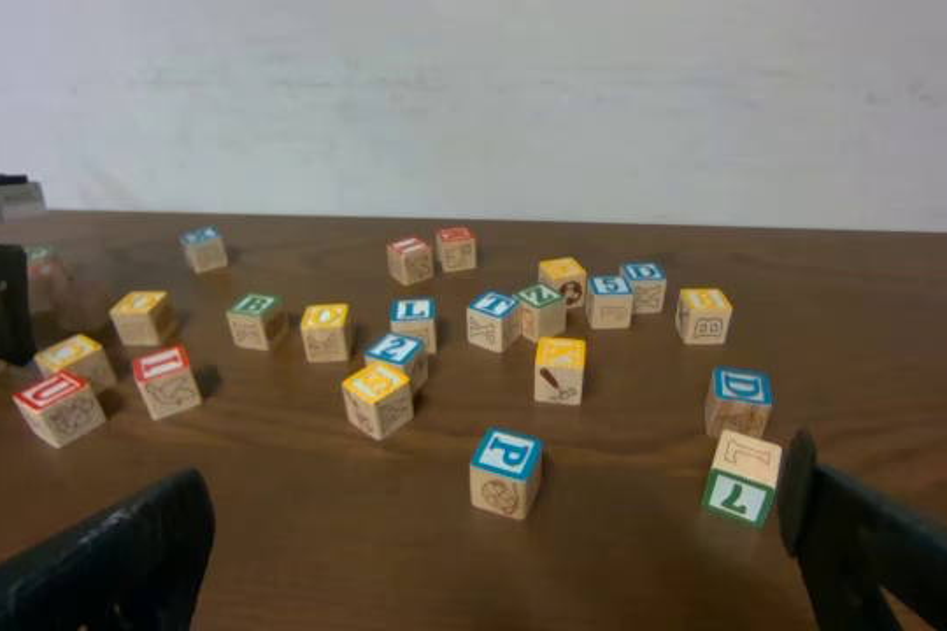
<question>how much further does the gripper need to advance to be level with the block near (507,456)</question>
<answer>15.8 cm</answer>
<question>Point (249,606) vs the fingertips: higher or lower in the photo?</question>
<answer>lower</answer>
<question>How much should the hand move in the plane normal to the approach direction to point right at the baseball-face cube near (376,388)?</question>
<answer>left 6.9 cm, then down 10.6 cm</answer>
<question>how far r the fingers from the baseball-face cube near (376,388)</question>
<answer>24.7 cm</answer>
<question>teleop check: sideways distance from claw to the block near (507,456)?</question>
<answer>right 0.7 cm</answer>
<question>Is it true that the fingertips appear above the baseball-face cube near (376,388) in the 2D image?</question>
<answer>no</answer>
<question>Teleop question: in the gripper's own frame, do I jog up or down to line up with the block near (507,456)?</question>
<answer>down</answer>
